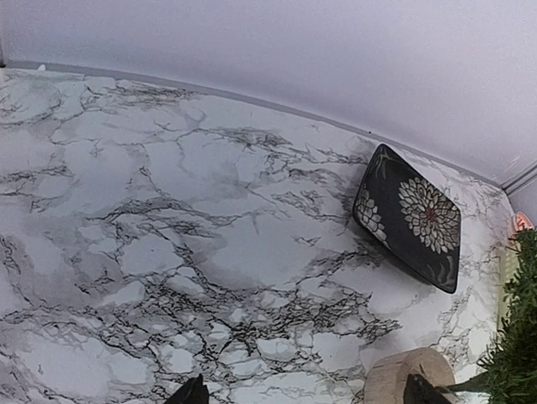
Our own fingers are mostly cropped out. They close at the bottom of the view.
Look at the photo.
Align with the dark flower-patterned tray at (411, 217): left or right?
Right
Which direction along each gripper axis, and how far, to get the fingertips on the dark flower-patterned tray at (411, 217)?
Right 16.1 cm, then down 8.9 cm, then forward 36.3 cm
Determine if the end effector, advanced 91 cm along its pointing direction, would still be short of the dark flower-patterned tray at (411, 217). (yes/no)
No
